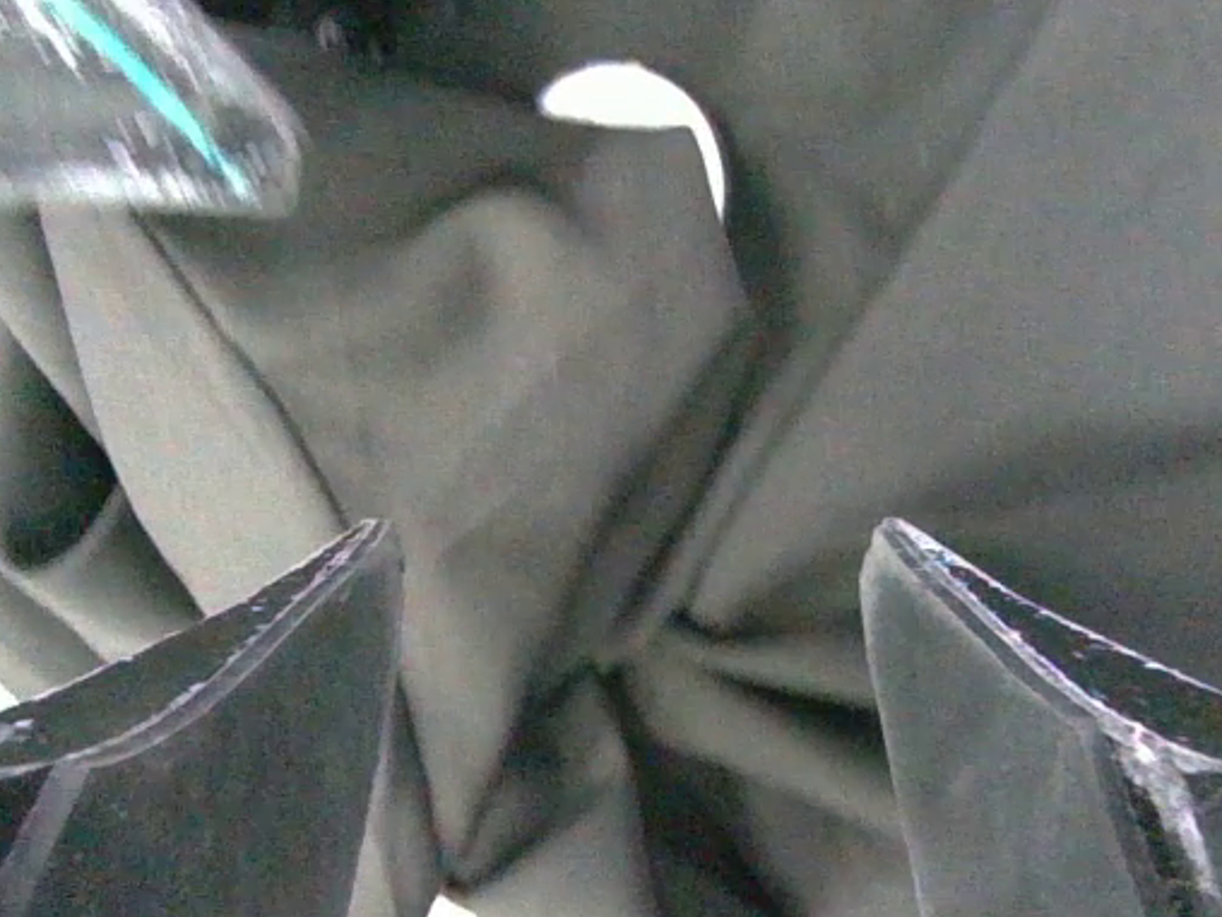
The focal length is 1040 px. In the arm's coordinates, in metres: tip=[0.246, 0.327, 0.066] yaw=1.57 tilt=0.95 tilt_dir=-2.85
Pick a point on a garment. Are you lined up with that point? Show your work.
Garment: at (1167, 297)
Spot straight below the gripper: (700, 521)
Gap right in the picture: about 0.072 m
Gap up in the picture: about 0.036 m
Picture right, in the arm's axes = (cos(yaw), sin(yaw)) = (cos(1.57), sin(1.57)) = (0.001, 1.000)
Picture up, in the arm's axes = (-sin(yaw), cos(yaw)) = (-1.000, 0.001)
Move = gap right * picture right + gap up * picture up = 0.072 * (0.001, 1.000) + 0.036 * (-1.000, 0.001) = (-0.036, 0.072) m
Goal = tip + move = (0.246, 0.327) + (-0.036, 0.072) = (0.210, 0.399) m
Distance to move = sqrt((-0.036)^2 + 0.072^2) = 0.080 m
Lined up (within 0.02 m)? 0.080 >= 0.02, so no
